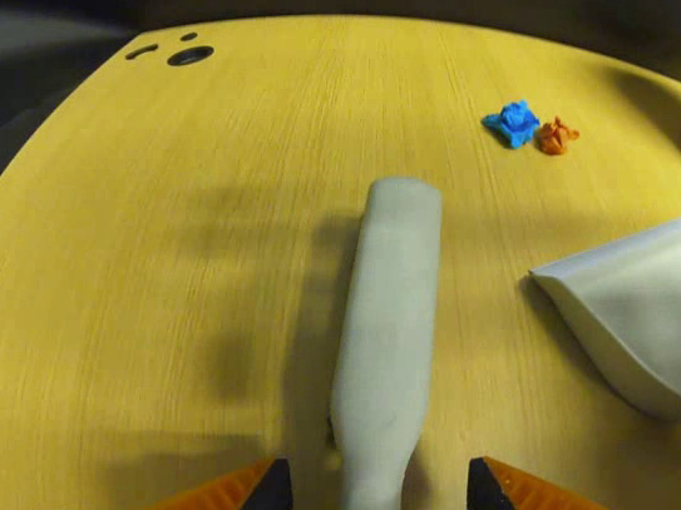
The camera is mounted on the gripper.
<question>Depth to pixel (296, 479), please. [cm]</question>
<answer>~15.3 cm</answer>
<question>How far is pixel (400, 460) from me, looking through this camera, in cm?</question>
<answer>~11.4 cm</answer>
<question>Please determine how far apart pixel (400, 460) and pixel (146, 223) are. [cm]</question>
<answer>~22.0 cm</answer>
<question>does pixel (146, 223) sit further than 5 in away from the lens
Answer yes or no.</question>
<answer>yes</answer>
